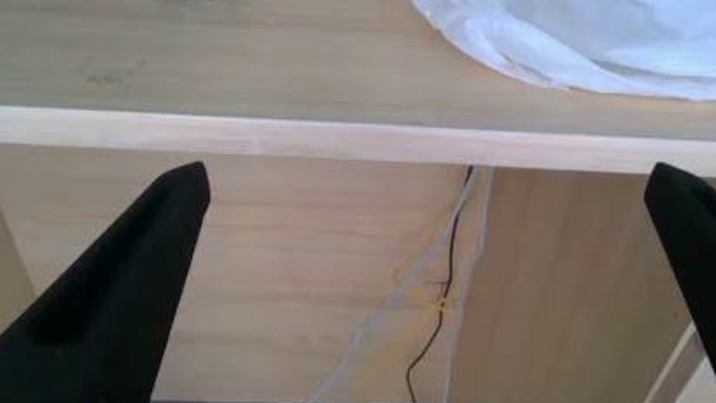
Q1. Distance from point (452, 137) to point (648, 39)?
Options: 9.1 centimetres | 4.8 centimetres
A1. 9.1 centimetres

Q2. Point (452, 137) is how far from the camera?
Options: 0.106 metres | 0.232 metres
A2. 0.232 metres

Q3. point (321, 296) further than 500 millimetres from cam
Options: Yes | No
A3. Yes

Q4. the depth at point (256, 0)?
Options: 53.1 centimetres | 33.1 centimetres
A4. 33.1 centimetres

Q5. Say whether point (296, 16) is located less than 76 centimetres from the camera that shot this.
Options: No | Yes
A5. Yes

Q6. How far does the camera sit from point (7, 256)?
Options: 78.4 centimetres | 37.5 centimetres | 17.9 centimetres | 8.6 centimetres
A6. 78.4 centimetres

